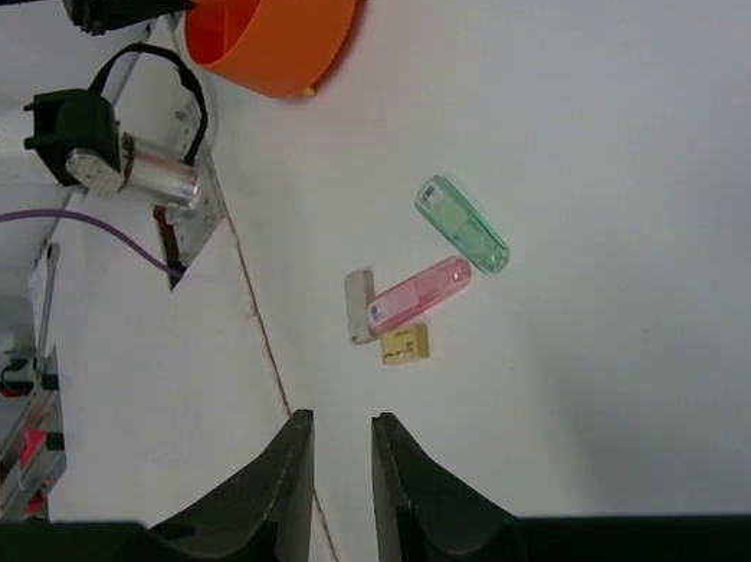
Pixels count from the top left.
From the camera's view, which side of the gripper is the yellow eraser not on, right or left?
Left
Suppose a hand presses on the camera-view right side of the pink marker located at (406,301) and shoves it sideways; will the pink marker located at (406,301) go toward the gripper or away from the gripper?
Toward the gripper
